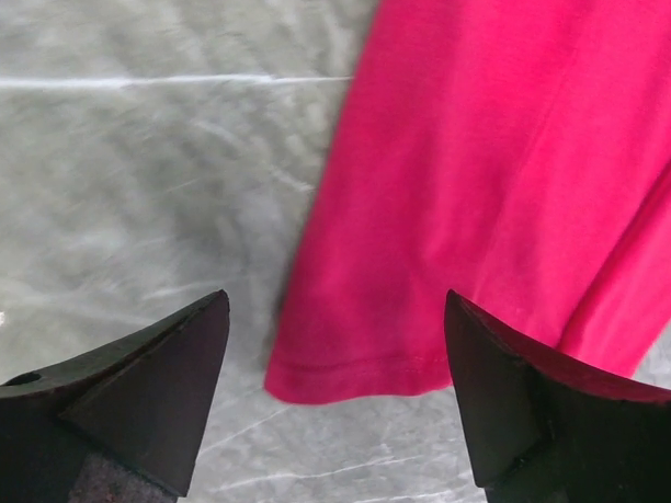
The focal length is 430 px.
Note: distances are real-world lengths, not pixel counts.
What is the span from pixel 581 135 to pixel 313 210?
0.114 metres

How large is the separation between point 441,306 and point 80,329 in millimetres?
150

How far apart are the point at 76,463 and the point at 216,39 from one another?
0.111 meters

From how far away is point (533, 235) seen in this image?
19.5 centimetres

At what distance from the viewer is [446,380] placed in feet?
0.772

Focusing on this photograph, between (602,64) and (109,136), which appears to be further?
(602,64)

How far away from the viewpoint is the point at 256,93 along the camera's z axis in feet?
0.447

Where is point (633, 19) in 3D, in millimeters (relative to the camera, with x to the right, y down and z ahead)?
(107, -84, 150)

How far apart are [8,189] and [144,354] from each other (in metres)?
0.082

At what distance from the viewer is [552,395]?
0.222 feet

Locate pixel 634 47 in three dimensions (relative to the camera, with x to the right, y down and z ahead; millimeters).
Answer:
(112, -76, 156)

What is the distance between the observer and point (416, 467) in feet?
0.951

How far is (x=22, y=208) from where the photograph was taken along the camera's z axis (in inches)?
5.38

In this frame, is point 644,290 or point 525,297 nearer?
point 525,297

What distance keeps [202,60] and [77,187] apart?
0.185 feet

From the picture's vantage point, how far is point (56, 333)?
6.43 inches

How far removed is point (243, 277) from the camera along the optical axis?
172 millimetres

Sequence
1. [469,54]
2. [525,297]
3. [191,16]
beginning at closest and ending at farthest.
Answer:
[191,16], [469,54], [525,297]

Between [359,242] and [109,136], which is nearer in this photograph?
[109,136]

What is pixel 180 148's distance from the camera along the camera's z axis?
0.139 m

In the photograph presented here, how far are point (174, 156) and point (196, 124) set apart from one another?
0.51 inches

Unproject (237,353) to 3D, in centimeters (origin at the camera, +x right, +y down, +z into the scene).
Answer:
(-4.3, 4.5, 19.2)

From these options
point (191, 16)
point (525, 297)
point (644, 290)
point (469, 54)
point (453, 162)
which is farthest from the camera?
point (644, 290)
